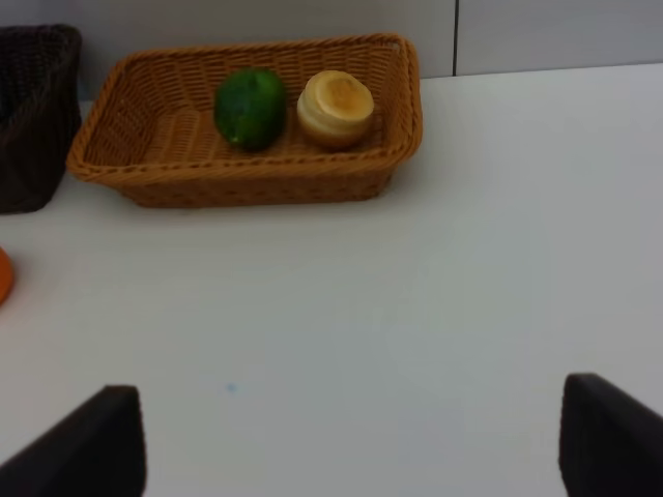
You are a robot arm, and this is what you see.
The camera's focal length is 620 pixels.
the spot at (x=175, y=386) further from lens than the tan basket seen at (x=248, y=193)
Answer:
No
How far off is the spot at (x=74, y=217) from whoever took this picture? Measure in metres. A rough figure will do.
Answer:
Maybe 0.58 m.
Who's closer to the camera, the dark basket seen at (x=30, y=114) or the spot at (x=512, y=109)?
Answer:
The dark basket seen at (x=30, y=114) is nearer.
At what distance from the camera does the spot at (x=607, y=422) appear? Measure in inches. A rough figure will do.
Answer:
Approximately 4 in.
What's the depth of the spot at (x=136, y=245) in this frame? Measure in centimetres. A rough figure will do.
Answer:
The depth is 54 cm.
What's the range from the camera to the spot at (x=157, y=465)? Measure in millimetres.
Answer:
Depth: 402 mm.
